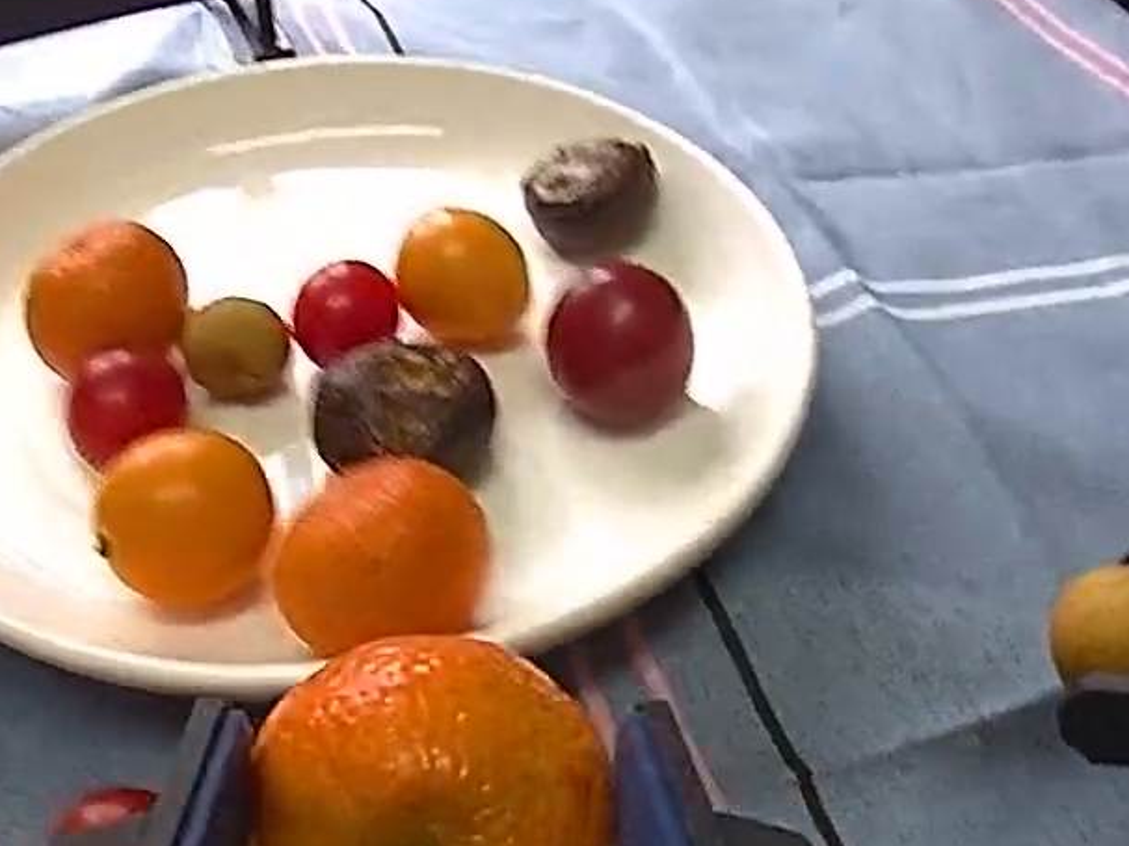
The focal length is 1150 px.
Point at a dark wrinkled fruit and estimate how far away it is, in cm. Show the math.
Position in the image: (387, 398)
Edge pixels: (313, 400), (494, 415)
Apparent size = sqrt((494 - 313)^2 + (415 - 400)^2) = 182 px
Real size: about 4.2 cm
Depth = focal length * real size / apparent size = 1150 * 4.2 / 182 = 26.5 cm
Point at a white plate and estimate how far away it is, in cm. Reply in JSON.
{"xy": [274, 171], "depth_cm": 37.5}
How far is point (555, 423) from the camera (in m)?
0.291
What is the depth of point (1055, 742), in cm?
21.8
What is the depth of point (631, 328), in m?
0.270
